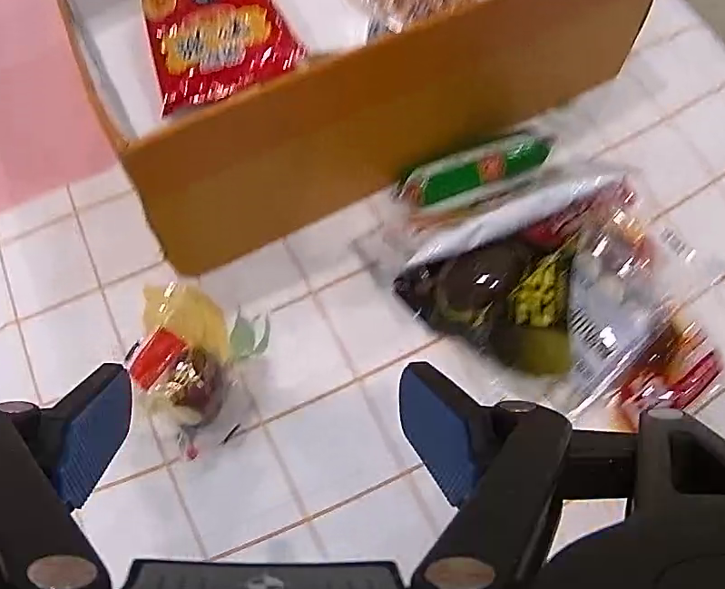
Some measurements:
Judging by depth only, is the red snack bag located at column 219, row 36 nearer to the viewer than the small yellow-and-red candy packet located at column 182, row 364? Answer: no
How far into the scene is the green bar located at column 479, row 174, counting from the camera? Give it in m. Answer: 0.335 meters
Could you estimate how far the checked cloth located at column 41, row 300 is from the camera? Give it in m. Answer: 0.321 meters
